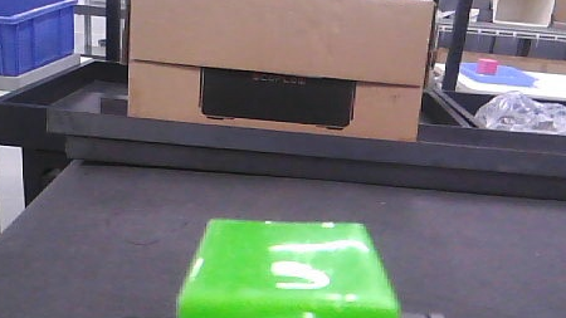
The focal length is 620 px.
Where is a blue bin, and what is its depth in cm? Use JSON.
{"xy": [6, 33], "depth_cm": 144.8}
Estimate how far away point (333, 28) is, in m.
0.931
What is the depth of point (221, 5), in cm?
91.9
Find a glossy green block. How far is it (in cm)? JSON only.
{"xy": [289, 309], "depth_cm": 8.7}
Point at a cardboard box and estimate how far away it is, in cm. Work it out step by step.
Position in the image: (239, 54)
Edges: (130, 44), (427, 72)
Size in the image = sqrt((427 - 130)**2 + (72 - 44)**2) = 298 px
Actual size ~ 44.7 cm
Distance = focal length * actual size / size in the image = 620 * 44.7 / 298 = 93.0 cm
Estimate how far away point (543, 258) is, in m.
0.791
